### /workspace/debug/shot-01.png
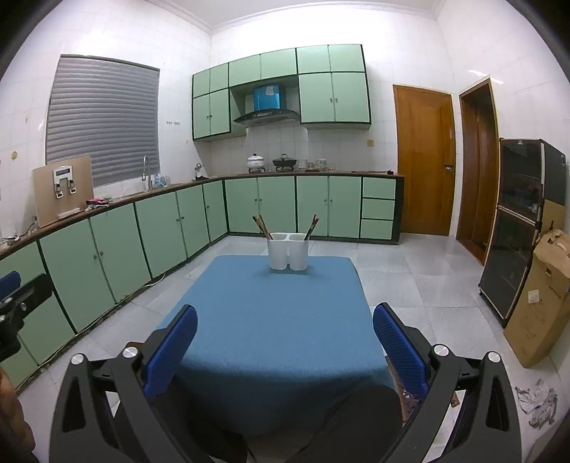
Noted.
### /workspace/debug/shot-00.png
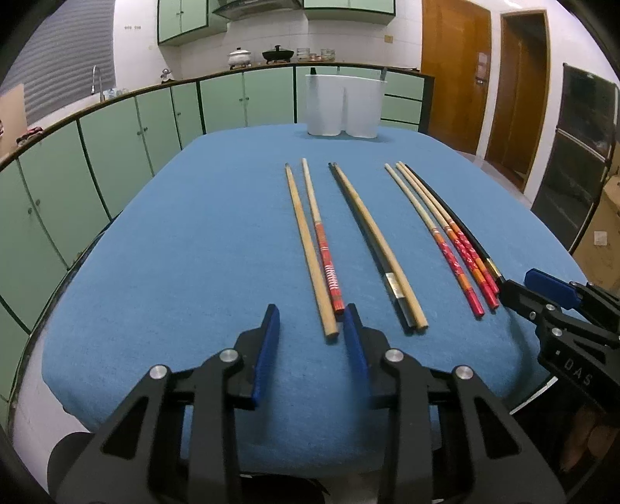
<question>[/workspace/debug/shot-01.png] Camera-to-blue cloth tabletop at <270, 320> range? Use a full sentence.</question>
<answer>The distance from the camera to the blue cloth tabletop at <270, 320> is 549mm.</answer>
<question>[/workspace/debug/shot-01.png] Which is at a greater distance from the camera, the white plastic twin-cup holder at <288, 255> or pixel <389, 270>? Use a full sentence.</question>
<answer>Measured from the camera, the farther of the white plastic twin-cup holder at <288, 255> and pixel <389, 270> is pixel <389, 270>.</answer>
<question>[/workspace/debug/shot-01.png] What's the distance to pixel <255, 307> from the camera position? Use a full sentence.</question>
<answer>The image puts pixel <255, 307> at a depth of 604mm.</answer>
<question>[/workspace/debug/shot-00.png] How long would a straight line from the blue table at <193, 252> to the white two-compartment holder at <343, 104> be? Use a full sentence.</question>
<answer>The actual distance between the blue table at <193, 252> and the white two-compartment holder at <343, 104> is close to 374mm.</answer>
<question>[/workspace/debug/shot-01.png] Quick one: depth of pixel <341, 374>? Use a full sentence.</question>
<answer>Along the camera's viewing axis, pixel <341, 374> is 377mm out.</answer>
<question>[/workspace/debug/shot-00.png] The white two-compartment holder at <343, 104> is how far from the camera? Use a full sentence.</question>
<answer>By my estimate, the white two-compartment holder at <343, 104> is 374mm from the camera.</answer>
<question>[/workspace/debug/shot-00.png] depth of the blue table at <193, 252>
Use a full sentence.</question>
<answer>The scene depth at the blue table at <193, 252> is 169mm.</answer>
